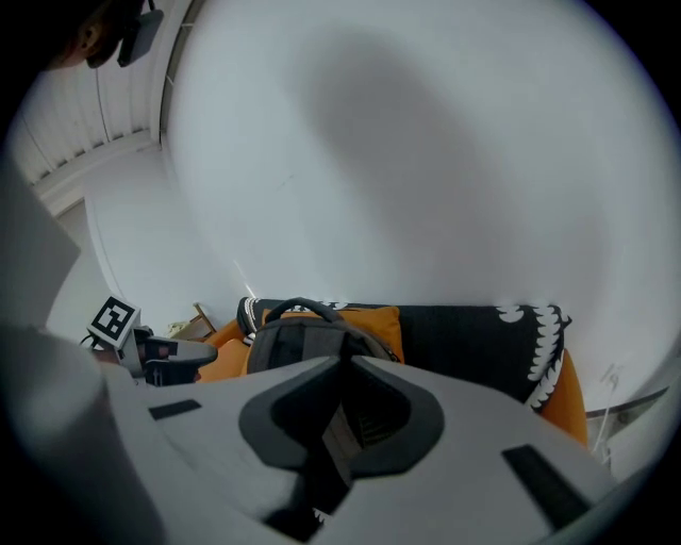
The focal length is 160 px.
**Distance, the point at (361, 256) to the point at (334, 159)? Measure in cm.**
The real-world distance between the point at (361, 256) and the point at (334, 159) is approximately 21.2 cm.

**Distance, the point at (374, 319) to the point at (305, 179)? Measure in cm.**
The real-world distance between the point at (374, 319) and the point at (305, 179) is approximately 33.5 cm.

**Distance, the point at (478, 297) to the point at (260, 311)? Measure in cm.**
The real-world distance between the point at (478, 297) and the point at (260, 311) is approximately 98.2 cm.

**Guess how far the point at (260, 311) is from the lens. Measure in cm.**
The z-distance from the camera to the point at (260, 311) is 87.0 cm.

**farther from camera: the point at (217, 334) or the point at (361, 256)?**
Between the point at (217, 334) and the point at (361, 256), the one lying at greater depth is the point at (217, 334).

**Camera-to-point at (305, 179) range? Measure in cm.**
The camera depth at the point at (305, 179) is 33.7 cm.

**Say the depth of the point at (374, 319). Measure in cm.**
The camera depth at the point at (374, 319) is 26.3 cm.

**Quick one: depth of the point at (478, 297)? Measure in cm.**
The depth of the point at (478, 297) is 24.9 cm.

